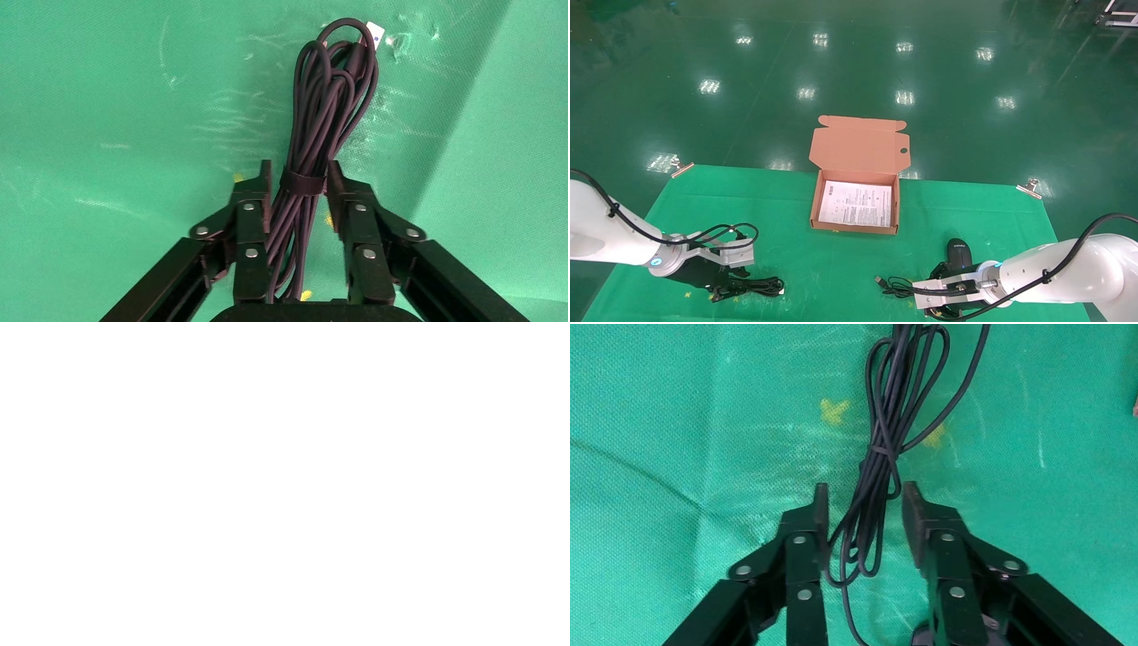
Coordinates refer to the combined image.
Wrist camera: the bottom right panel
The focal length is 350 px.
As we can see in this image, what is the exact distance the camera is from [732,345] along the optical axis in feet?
0.510

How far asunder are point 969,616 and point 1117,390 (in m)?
0.203

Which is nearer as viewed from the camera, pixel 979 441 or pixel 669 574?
pixel 669 574

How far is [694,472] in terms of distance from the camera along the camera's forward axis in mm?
164

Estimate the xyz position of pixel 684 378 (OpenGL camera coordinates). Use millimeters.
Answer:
(-75, 48, -154)

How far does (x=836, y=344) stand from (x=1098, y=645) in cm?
15.0

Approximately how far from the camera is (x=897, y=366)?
16.3cm

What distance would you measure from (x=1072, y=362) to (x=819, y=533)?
181 mm

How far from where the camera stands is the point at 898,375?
0.164 meters

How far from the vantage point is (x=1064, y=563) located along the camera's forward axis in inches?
9.25

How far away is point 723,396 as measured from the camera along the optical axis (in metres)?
0.159

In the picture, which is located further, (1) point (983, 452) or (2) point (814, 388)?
(1) point (983, 452)

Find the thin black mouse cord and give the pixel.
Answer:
(896, 414)

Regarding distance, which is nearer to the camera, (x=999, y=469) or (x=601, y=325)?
(x=601, y=325)

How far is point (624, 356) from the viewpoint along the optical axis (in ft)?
0.479

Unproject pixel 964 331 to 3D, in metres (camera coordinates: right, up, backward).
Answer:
(0.057, 0.080, -0.184)

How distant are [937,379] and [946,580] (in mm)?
115

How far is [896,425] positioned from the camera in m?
0.172
